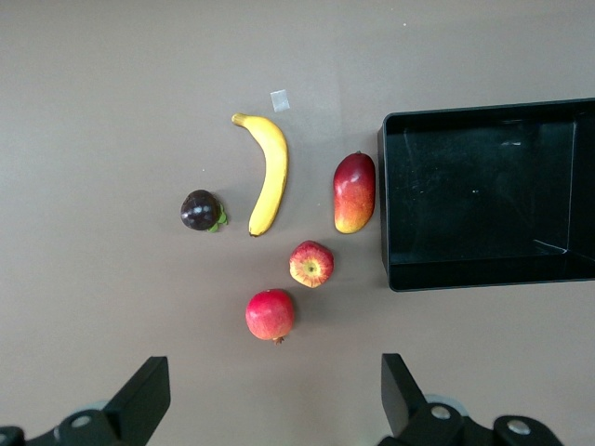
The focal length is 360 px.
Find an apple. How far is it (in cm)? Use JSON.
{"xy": [311, 264], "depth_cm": 54.2}
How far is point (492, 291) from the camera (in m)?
0.598
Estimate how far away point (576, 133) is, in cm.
54.6
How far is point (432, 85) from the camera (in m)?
0.545
